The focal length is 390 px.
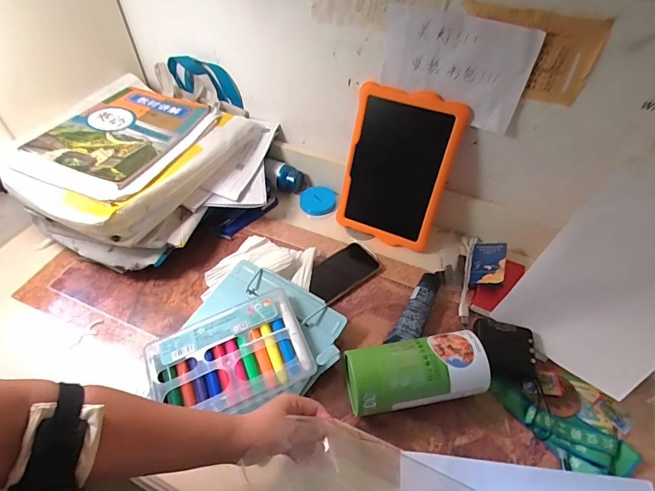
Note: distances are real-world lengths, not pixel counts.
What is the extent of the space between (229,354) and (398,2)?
21.35 inches

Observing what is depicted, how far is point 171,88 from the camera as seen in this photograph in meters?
0.837

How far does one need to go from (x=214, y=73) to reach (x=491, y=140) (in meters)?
0.528

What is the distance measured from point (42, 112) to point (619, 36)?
930 millimetres

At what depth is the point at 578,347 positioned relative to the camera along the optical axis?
55.6 centimetres

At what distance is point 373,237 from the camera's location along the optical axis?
754 millimetres

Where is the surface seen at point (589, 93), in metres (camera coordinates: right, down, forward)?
(0.350, -0.203, 0.522)

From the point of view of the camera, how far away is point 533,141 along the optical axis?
59.9 cm

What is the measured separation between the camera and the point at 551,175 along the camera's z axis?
2.034 ft

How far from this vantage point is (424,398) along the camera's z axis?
50.0cm

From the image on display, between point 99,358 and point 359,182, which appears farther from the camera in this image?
point 359,182

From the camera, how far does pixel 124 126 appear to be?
0.684 metres

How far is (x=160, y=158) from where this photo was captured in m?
0.644

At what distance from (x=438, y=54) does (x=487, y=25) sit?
75 millimetres

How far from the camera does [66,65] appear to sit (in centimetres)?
71.0

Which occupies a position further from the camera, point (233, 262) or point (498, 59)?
point (233, 262)

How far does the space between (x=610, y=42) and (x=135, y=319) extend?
766 mm

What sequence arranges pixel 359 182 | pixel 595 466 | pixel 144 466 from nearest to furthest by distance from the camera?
pixel 144 466, pixel 595 466, pixel 359 182

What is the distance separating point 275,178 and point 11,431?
58.4 centimetres

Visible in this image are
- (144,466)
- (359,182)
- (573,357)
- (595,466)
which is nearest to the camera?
(144,466)

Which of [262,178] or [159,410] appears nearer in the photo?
[159,410]

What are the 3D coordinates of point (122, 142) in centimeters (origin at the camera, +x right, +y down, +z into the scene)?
(-34.6, -17.4, 65.9)

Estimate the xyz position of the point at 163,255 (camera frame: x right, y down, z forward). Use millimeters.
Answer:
(-269, 16, 640)
